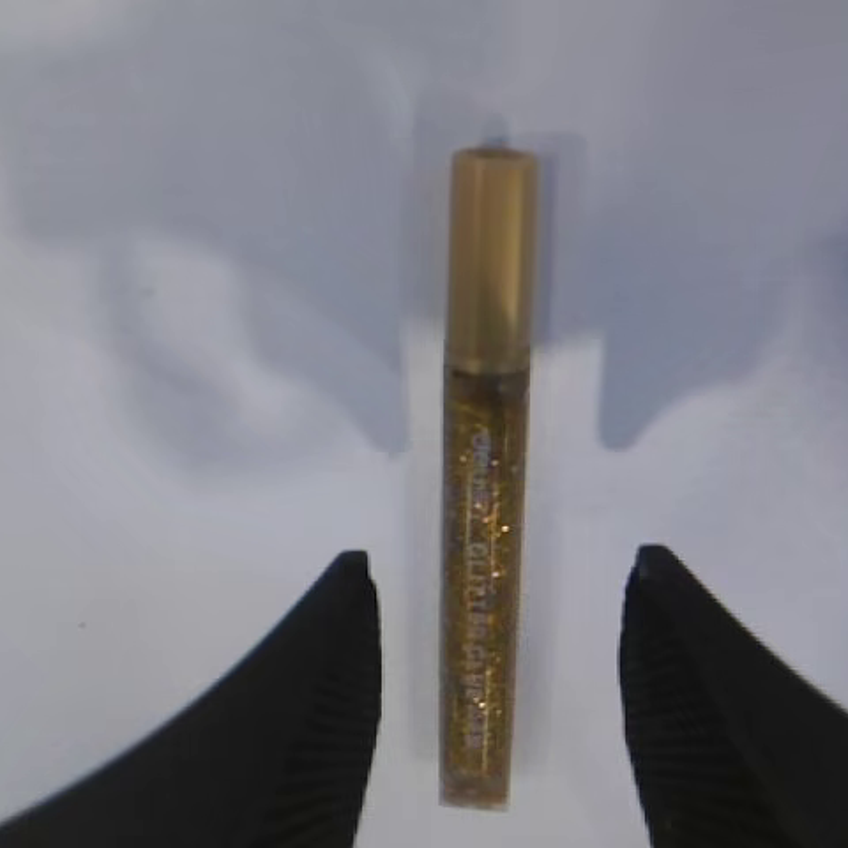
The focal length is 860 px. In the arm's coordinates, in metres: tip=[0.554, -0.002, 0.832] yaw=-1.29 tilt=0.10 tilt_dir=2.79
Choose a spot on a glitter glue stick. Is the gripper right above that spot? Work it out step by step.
Glitter glue stick: at (486, 479)
Where the gripper would land: (503, 474)
Error right in the picture ≈ -0.002 m
Error up in the picture ≈ -0.001 m
Picture right, in the arm's axes = (cos(yaw), sin(yaw)) = (cos(-1.29), sin(-1.29)) = (0.277, -0.961)
Picture up, in the arm's axes = (-sin(yaw), cos(yaw)) = (0.961, 0.277)
Move = error right × picture right + error up × picture up = -0.002 × (0.277, -0.961) + (-0.001) × (0.961, 0.277) = (-0.002, 0.002) m
New position = tip + move = (0.554, -0.002) + (-0.002, 0.002) = (0.552, 0.000) m
Distance to move = √((-0.002)² + 0.002²) = 0.003 m
Lined up (within 0.02 m)? 0.003 < 0.02, so yes
